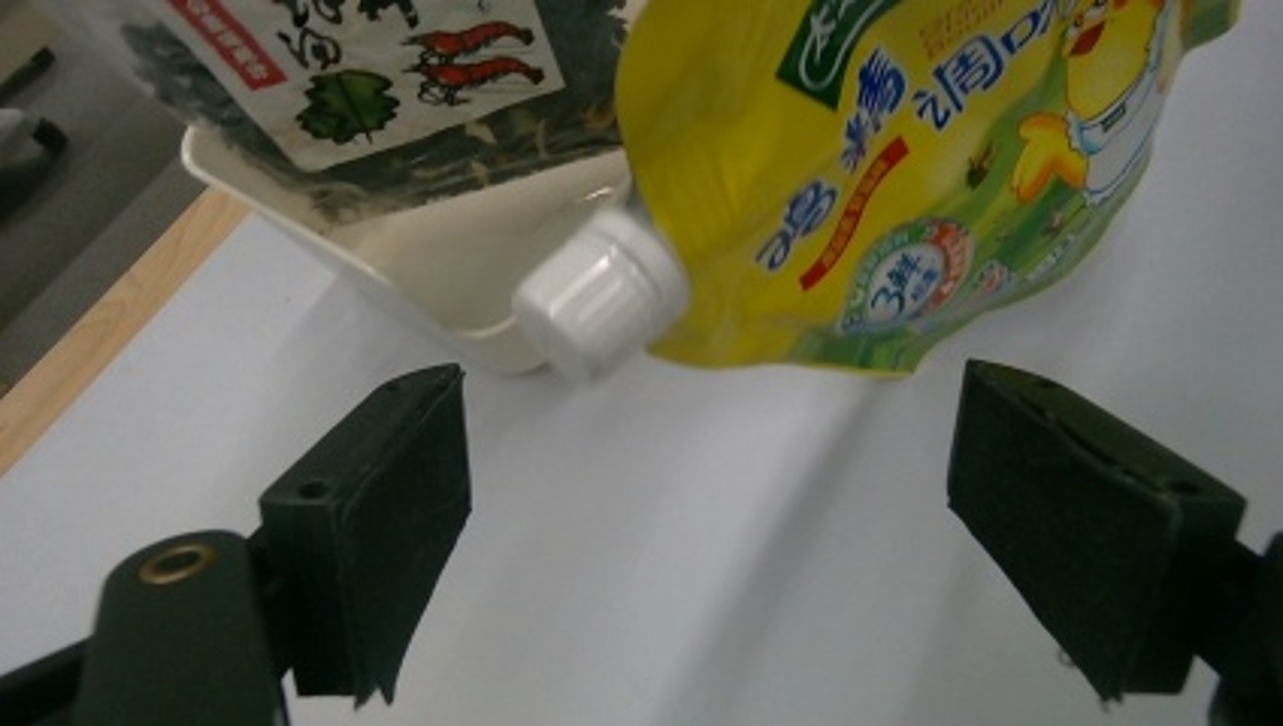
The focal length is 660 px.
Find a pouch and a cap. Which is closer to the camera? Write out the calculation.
Pouch: at (912, 155), depth ≈ 13.6 cm
Cap: at (597, 294), depth ≈ 9.4 cm
Comparison: 9.4 < 13.6
Closer to the camera: cap
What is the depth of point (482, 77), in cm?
21.8
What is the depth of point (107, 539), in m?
0.277
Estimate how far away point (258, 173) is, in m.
0.250
